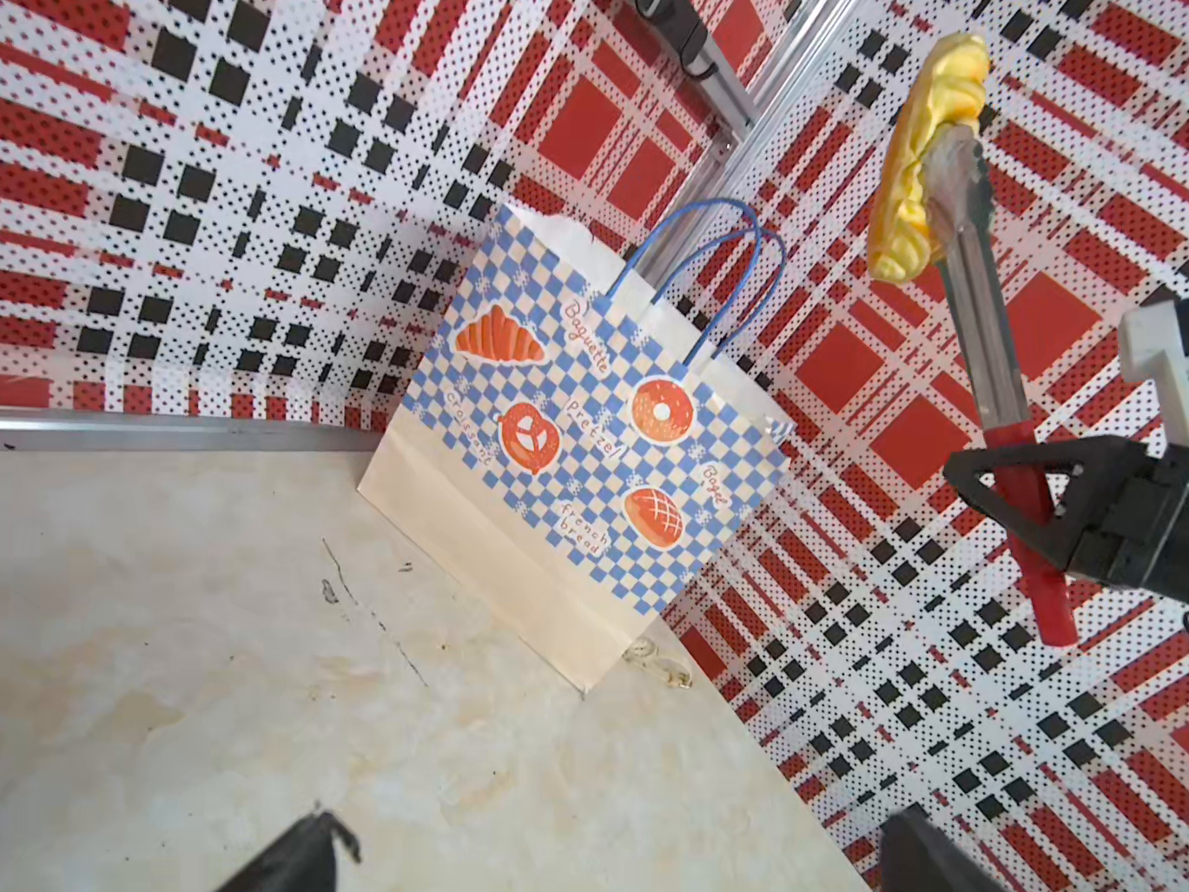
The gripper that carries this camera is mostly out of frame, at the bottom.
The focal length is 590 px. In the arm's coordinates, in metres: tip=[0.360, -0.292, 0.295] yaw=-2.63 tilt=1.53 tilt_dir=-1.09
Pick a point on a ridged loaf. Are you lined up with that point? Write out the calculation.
Ridged loaf: at (928, 153)
Spot straight below the gripper: below the picture
Gap right in the picture ≈ 0.106 m
Gap up in the picture ≈ 0.333 m
Picture right, in the arm's axes = (cos(yaw), sin(yaw)) = (cos(-2.63), sin(-2.63)) = (-0.872, -0.490)
Picture up, in the arm's axes = (-sin(yaw), cos(yaw)) = (0.490, -0.872)
Move = gap right × picture right + gap up × picture up = 0.106 × (-0.872, -0.490) + 0.333 × (0.490, -0.872) = (0.071, -0.342) m
Target = tip + move = (0.360, -0.292) + (0.071, -0.342) = (0.431, -0.634) m
Length of the move = √(0.071² + (-0.342)²) = 0.349 m
Lined up (within 0.02 m)? 0.349 ≥ 0.02, so no
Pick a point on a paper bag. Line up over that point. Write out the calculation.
Paper bag: at (576, 452)
Spot straight below the gripper: below the picture
Gap right in the picture ≈ 0.040 m
Gap up in the picture ≈ 0.369 m
Picture right, in the arm's axes = (cos(yaw), sin(yaw)) = (cos(-2.63), sin(-2.63)) = (-0.872, -0.490)
Picture up, in the arm's axes = (-sin(yaw), cos(yaw)) = (0.490, -0.872)
Move = gap right × picture right + gap up × picture up = 0.040 × (-0.872, -0.490) + 0.369 × (0.490, -0.872) = (0.146, -0.341) m
Target = tip + move = (0.360, -0.292) + (0.146, -0.341) = (0.506, -0.633) m
Length of the move = √(0.146² + (-0.341)²) = 0.371 m
Already lined up (within 0.02 m)? 0.371 ≥ 0.02, so no
